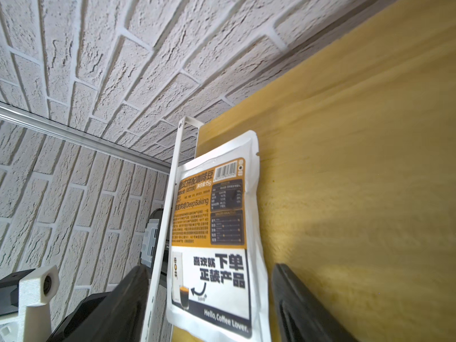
- forward reach from fingertips to the bag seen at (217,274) (centimetres): 1.8
- hand lateral shift for the bag (centimetres): right 0.3
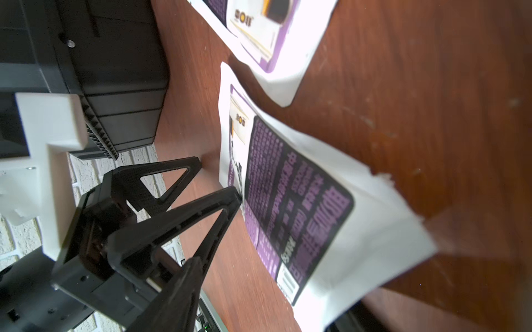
- forward reach from fingertips to the black toolbox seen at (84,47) (centimetres): 15.1
- hand lateral shift for the bag seen at (329,194) (centimetres): right 2.7
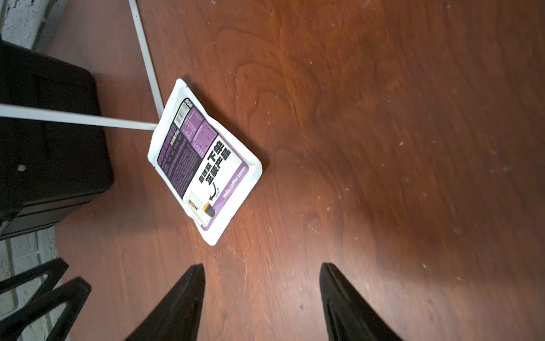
- forward reach from fingertips to the bag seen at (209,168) (centimetres): 8.7
- hand lateral shift for the bag (centimetres): left 4.9
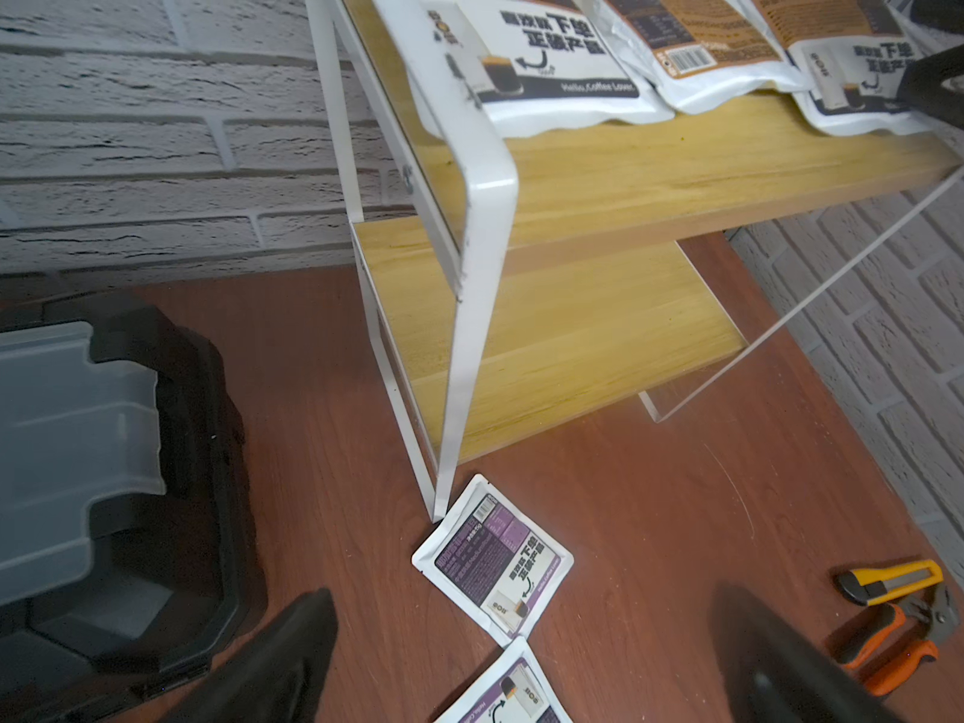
- forward reach from fingertips to the bag seen at (705,51) (centimetres): 13.6
- hand lateral shift for the bag seen at (705,51) (centimetres): right 7.1
